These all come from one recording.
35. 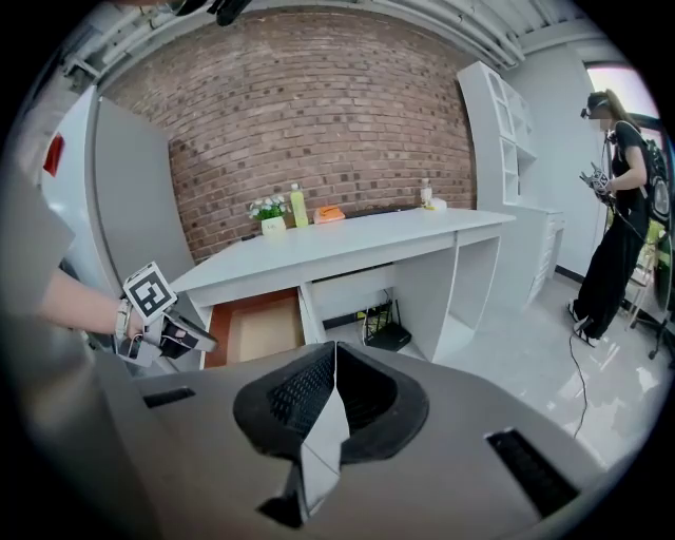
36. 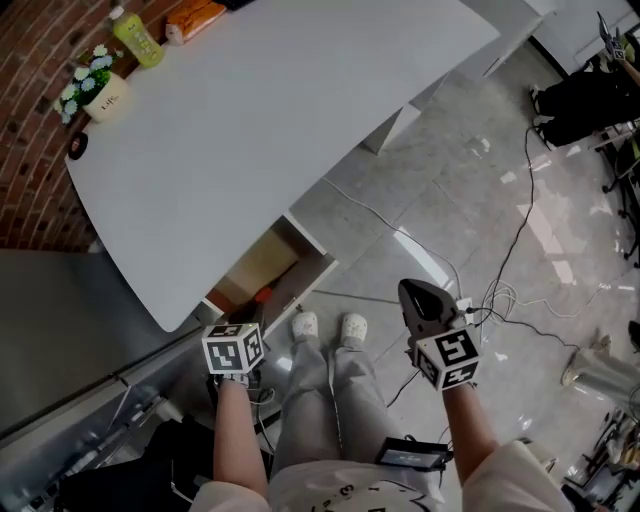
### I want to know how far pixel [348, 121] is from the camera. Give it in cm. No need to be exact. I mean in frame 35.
72

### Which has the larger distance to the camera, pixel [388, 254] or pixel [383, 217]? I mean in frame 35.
pixel [383, 217]

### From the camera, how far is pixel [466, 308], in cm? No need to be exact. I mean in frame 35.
78

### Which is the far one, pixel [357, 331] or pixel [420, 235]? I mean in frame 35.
pixel [357, 331]

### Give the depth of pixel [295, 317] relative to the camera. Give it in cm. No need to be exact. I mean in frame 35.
48

